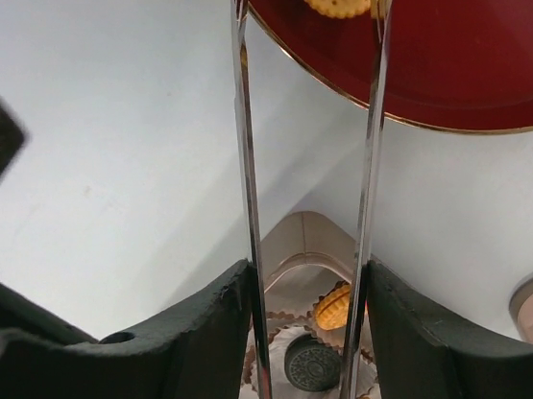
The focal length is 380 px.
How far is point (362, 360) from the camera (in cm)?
25.8
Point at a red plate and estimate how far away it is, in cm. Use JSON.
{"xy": [487, 59], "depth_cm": 19.9}
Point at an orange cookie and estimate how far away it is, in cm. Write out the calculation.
Location: (338, 3)
Opposite edges: (308, 3), (370, 3)
Span in the image = 370 − 308 = 62 px
Physical span ≈ 2.9 cm
Distance = focal length × physical span ÷ span in the image = 380 × 2.9 ÷ 62 = 17.8 cm
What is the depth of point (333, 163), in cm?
22.3
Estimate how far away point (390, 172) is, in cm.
22.7
